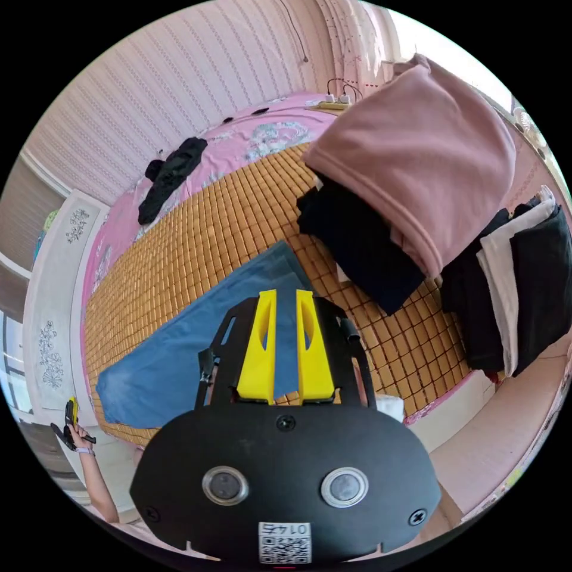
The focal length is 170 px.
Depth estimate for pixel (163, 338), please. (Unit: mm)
The camera is 366 mm from pixel (163, 338).
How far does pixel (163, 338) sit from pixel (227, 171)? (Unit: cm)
Just about 61.0 cm.
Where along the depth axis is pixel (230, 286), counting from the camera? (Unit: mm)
Estimated at 360 mm.
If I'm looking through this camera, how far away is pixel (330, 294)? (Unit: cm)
Around 30.5 cm.
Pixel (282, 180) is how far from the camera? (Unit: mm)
The depth is 427 mm.
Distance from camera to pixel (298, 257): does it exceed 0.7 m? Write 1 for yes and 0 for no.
0
